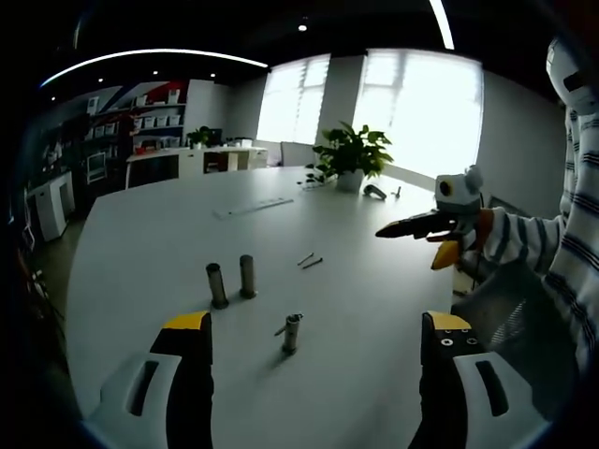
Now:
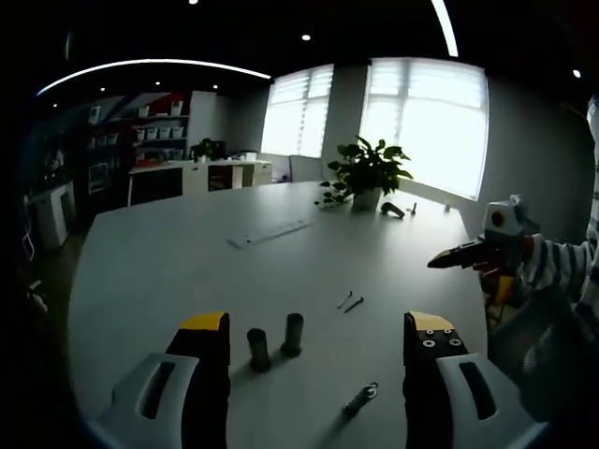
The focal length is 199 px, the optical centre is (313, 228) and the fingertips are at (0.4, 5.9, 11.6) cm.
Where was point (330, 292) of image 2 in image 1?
[294, 253]
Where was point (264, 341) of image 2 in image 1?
[219, 275]
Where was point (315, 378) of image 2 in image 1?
[264, 317]
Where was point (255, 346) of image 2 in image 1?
[212, 277]
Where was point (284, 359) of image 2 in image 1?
[240, 300]
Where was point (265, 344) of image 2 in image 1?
[220, 277]
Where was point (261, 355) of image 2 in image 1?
[218, 289]
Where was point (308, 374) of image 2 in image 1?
[258, 314]
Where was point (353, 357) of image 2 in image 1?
[302, 304]
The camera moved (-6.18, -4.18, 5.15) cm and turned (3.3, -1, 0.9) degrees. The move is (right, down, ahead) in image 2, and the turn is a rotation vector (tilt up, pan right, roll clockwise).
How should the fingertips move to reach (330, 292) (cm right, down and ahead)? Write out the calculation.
Same point in image 1: (294, 253)
Lens distortion: small
Corrected for the turn = (294, 253) rotated by (-3.3, 1, -0.9) degrees = (298, 265)
Parallax in x = 298 − 330 = -32 px
Pixels from centre = 298 − 313 = -15 px
Depth = (focal length × move right − pixels from centre × move ahead) / parallax = (199 × (-6.18) − (-15) × 5.15) / (-32) = (-1229.82 − (-77.25)) / (-32) = -1152.57 / (-32) = 36.0 cm
Right of the camera ≈ 3.3 cm
Down from the camera ≈ 12.1 cm
From the fingertips = (right, down, depth) − fingertips = (3.3, 12.1, 36.0) − (0.4, 5.9, 11.6) = (2.9, 6.2, 24.4) cm
If I closed now, would that point be between the fingertips? no
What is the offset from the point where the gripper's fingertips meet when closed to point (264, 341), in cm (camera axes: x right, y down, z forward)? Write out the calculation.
Same point in image 1: (219, 275)
Lens distortion: too large to triangulate
Depth ≈ 16.8 cm
Right of the camera ≈ -4.8 cm
Down from the camera ≈ 11.2 cm
From the fingertips = (right, down, depth) − fingertips = (-4.8, 11.2, 16.8) − (0.4, 5.9, 11.6) = (-5.2, 5.3, 5.2) cm
If I closed now, would that point be between the fingertips? no
